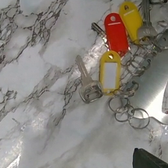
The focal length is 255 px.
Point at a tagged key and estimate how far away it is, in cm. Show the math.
Pixel: (111, 61)
Edge pixels: (108, 94), (111, 51)
Size in the image = √((111 − 108)² + (94 − 51)²) = 43 px
Real size ≈ 4.8 cm
Depth = focal length × real size / size in the image = 255 × 4.8 / 43 = 28.5 cm
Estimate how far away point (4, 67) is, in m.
0.280
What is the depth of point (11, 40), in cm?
28.1
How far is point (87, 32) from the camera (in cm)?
28.5
